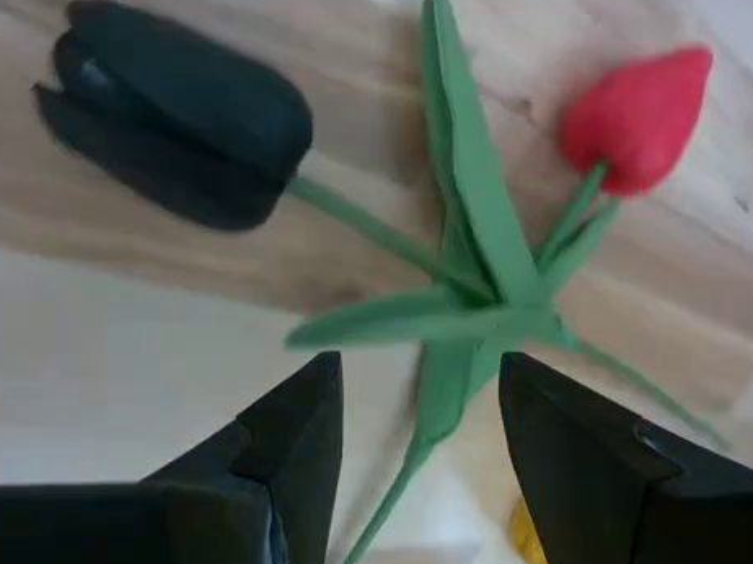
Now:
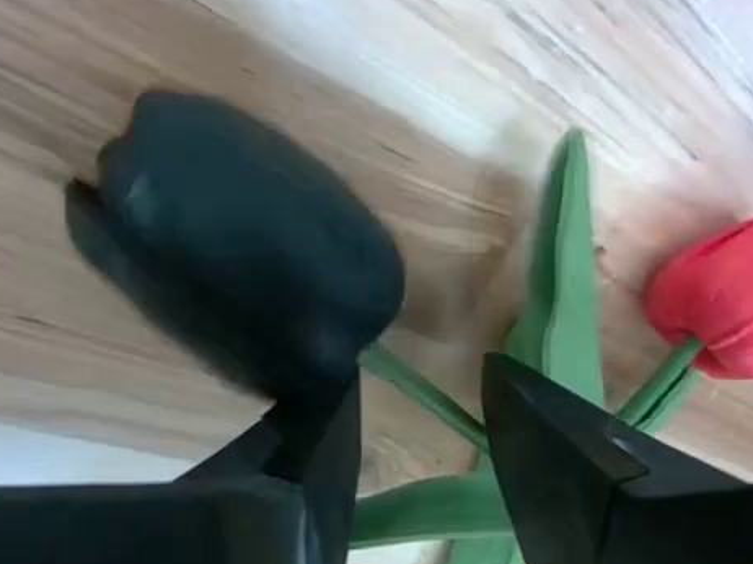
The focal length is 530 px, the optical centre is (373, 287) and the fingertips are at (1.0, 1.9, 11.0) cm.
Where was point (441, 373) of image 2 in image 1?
[382, 208]
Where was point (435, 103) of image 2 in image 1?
out of view
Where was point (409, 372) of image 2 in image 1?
[356, 204]
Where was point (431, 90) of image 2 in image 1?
out of view
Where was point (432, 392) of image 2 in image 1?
[378, 222]
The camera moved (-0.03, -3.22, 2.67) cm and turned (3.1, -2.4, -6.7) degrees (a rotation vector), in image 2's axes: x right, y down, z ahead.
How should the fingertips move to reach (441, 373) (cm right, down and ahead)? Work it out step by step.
Match in image 1: (382, 208)
Lens distortion: small
Without the rotation = (382, 208) rotated by (-3.1, 2.4, 6.7) degrees = (412, 240)
Disparity in y = 240 − 373 = -133 px
Pixels from centre = 240 − 287 = -47 px
Depth = (focal length × move down − pixels from centre × move ahead) ÷ disparity = (530 × (-3.22) − (-47) × 2.67) ÷ (-133) = (-1706.6 − (-125.49)) ÷ (-133) = -1581.11 ÷ (-133) = 11.9 cm
Right of the camera = (x − centre x) × depth ÷ focal length = (441 − 373) × 11.9 ÷ 530 = 1.5 cm
Down from the camera = (y − centre y) × depth ÷ focal length = (373 − 287) × 11.9 ÷ 530 = 1.9 cm
Offset = (right, down, depth) − fingertips = (1.5, 1.9, 11.9) − (1.0, 1.9, 11.0) = (0.5, 0.0, 0.9) cm
If I closed now, would that point be between the fingertips? maybe
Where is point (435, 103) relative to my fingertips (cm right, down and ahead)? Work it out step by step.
Match in image 1: out of view, so can't triangulate
Depth ≈ 9.4 cm
Right of the camera = (x − centre x) × depth ÷ focal length = (435 − 373) × 9.4 ÷ 530 = 1.1 cm
Down from the camera = (y − centre y) × depth ÷ focal length = (103 − 287) × 9.4 ÷ 530 = -3.3 cm
Offset = (right, down, depth) − fingertips = (1.1, -3.3, 9.4) − (1.0, 1.9, 11.0) = (0.1, -5.2, -1.6) cm
If I closed now, would that point be between the fingertips? no
